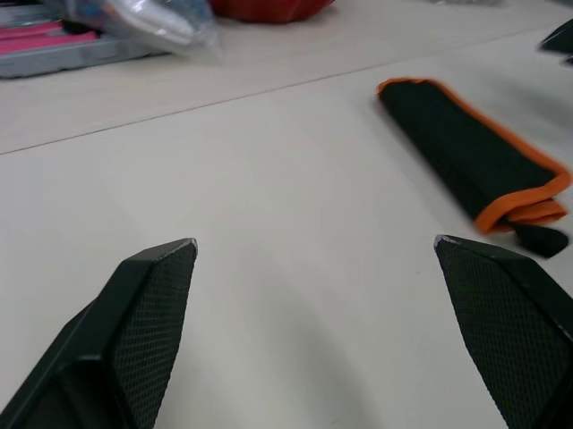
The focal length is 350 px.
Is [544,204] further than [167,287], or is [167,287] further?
[544,204]

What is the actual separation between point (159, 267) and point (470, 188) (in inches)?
8.99

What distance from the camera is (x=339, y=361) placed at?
16.0cm

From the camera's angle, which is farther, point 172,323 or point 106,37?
point 106,37

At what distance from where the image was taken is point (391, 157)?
272mm

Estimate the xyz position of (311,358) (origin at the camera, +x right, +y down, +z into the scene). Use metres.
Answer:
(0.011, 0.066, 0.160)

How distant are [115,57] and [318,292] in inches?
11.97

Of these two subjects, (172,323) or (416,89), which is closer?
(172,323)

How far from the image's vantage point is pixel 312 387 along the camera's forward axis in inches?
5.97

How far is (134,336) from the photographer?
62mm

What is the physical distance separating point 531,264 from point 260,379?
0.117 m

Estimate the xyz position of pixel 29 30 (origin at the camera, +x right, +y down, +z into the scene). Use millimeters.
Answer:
(-248, -176, 336)

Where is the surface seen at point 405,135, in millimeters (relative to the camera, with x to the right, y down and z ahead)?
(98, -65, 293)

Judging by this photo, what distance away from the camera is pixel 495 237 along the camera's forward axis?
0.226 metres

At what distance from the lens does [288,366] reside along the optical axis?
15.6 centimetres

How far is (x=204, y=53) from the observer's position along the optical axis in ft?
1.176

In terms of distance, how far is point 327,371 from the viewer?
0.157m

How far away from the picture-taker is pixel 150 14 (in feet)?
1.007

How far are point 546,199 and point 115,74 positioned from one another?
37.6 cm

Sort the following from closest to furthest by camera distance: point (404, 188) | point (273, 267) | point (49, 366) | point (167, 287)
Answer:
point (49, 366) < point (167, 287) < point (273, 267) < point (404, 188)

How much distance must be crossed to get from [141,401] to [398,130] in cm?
28.2

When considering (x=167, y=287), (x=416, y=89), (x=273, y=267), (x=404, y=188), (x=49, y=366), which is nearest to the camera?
(x=49, y=366)
